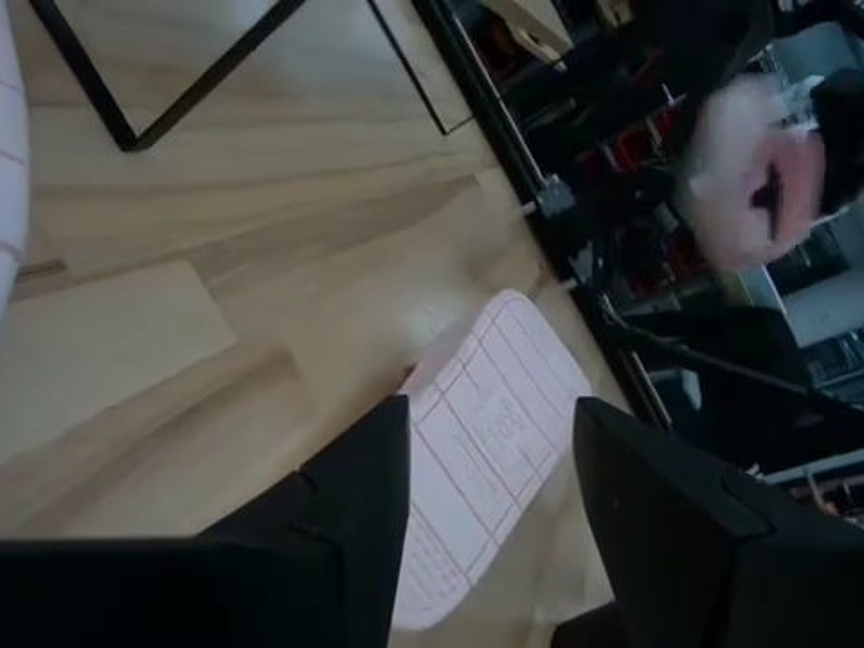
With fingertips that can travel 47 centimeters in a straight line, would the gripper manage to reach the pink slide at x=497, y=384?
Yes
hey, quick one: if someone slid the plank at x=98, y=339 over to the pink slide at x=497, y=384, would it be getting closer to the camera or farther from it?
Farther
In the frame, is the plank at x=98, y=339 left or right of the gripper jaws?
Left
